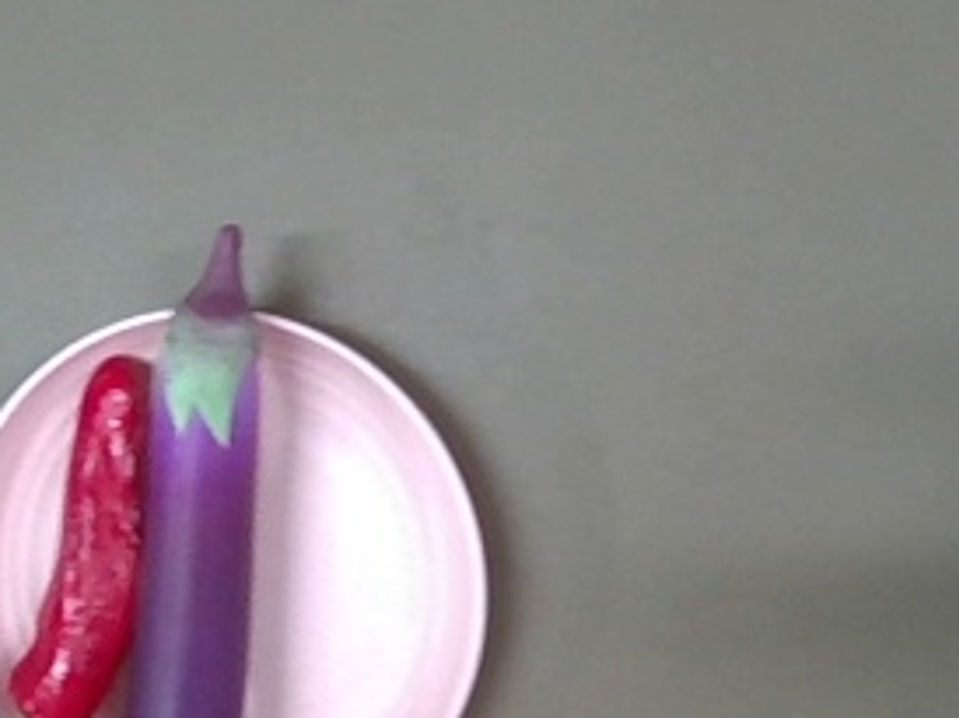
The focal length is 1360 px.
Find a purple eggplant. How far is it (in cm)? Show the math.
Pixel: (197, 590)
Edges: (140, 596), (248, 606)
Span in pixels = √((248 − 140)² + (606 − 596)²) = 108 px
True span ≈ 3.6 cm
Depth = focal length × true span ÷ span in pixels = 1360 × 3.6 ÷ 108 = 45.3 cm
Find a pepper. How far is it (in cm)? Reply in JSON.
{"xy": [64, 677], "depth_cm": 47.3}
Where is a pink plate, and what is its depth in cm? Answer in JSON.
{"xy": [365, 530], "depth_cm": 48.9}
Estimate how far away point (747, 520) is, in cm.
47.1
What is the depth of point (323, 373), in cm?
48.1
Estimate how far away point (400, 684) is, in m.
0.49
